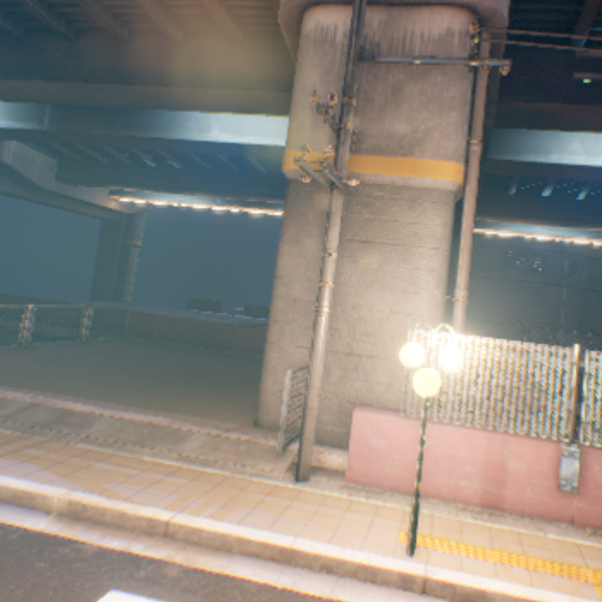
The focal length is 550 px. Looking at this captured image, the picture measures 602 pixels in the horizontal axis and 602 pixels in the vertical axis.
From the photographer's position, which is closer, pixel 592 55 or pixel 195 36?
pixel 592 55

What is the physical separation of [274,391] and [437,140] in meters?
5.21

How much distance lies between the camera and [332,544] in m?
6.15

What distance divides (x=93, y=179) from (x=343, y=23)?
95.8 ft

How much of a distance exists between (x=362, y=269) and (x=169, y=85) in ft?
30.5

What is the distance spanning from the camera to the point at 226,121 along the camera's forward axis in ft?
67.8

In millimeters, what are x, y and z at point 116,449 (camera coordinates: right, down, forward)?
(-2636, 2094, 8651)

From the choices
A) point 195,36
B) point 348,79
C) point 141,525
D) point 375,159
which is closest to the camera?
point 141,525

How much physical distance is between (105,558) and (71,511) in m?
1.05

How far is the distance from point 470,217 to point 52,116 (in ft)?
64.7

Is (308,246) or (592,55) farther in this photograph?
(592,55)

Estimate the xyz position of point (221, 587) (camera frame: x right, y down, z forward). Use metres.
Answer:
(-0.70, 2.61, 5.58)

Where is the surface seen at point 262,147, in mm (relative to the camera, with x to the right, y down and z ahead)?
(-1415, -5935, 20621)

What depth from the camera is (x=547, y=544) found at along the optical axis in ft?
21.7

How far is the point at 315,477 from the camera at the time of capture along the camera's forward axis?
8.07 metres

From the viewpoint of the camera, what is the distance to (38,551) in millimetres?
5988

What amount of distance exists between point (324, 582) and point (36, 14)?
51.8 ft

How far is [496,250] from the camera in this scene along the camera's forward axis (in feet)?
158

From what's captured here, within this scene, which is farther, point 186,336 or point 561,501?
point 186,336

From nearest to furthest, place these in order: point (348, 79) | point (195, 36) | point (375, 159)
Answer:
point (348, 79), point (375, 159), point (195, 36)

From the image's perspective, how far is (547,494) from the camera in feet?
23.9

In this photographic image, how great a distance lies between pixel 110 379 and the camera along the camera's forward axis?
12930mm

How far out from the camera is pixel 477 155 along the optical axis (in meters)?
9.39
